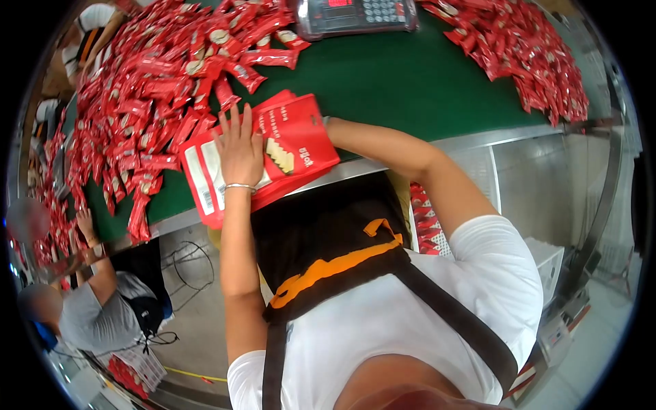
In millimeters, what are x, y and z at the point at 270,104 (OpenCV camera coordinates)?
(-118, -208, 389)

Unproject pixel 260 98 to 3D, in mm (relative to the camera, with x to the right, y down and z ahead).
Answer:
(-152, -243, 416)

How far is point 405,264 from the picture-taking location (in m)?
0.228

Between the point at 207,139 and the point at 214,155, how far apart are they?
0.140 ft

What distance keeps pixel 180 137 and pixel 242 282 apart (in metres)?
0.377

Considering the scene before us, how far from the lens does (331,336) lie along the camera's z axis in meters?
0.202

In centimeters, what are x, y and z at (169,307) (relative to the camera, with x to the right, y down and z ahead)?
(-76.9, 50.1, 71.9)

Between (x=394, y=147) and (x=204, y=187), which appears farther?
(x=204, y=187)

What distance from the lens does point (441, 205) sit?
10.80 inches

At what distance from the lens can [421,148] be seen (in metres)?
0.316

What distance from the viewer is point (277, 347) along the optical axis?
0.215 metres

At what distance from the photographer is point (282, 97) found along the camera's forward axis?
0.398 meters

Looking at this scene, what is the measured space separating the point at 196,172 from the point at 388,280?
0.442m

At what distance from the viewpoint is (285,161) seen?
0.375m

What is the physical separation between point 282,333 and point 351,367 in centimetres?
10.7

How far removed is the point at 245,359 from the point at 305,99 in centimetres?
42.9

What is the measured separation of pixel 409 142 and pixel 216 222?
421 millimetres

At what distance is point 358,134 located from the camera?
344mm

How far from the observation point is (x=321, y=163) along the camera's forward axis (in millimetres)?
392
